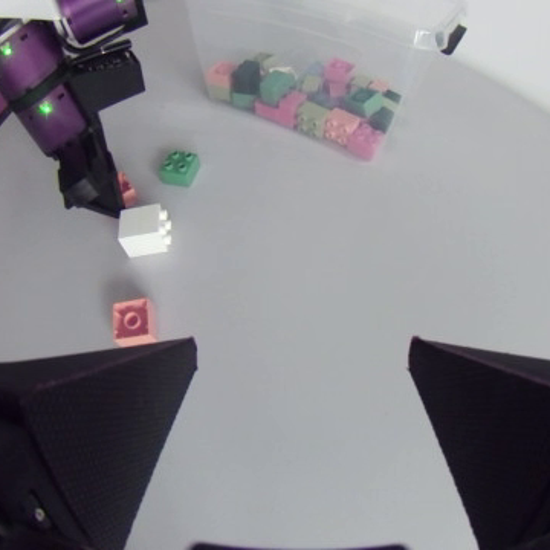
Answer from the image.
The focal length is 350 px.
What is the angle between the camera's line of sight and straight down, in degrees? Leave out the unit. 27
